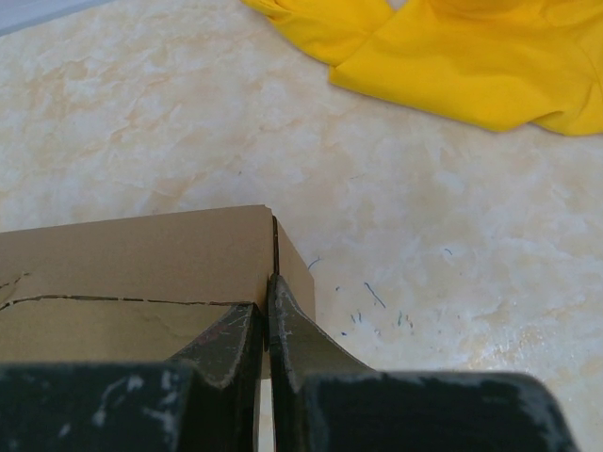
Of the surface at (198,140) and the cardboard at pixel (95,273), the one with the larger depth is the surface at (198,140).
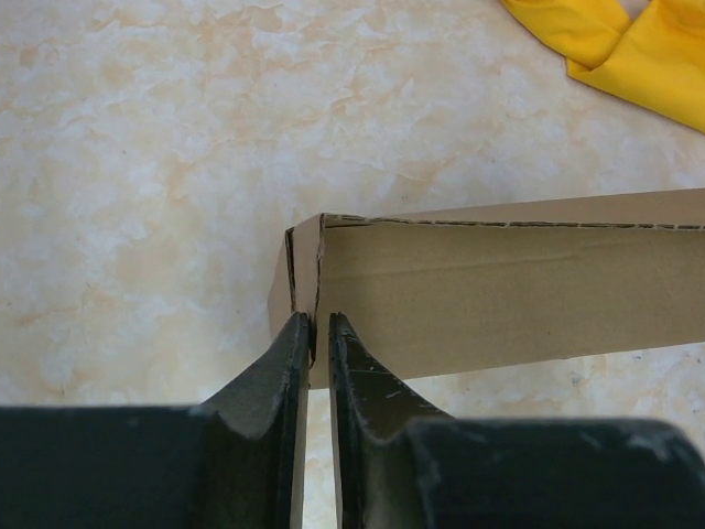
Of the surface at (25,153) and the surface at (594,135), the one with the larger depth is the surface at (594,135).
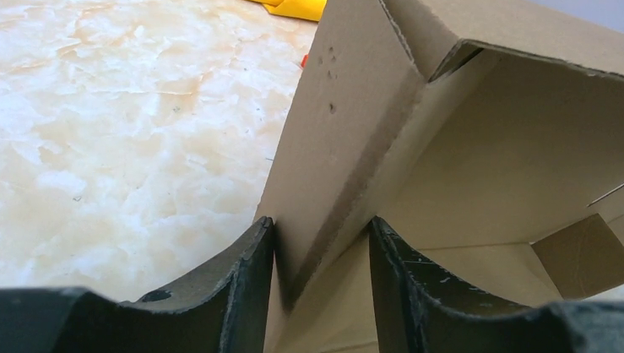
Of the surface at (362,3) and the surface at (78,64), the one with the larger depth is the surface at (78,64).
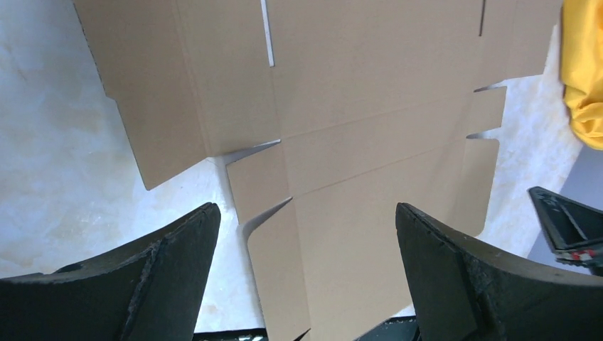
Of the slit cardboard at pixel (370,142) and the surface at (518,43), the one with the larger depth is the surface at (518,43).
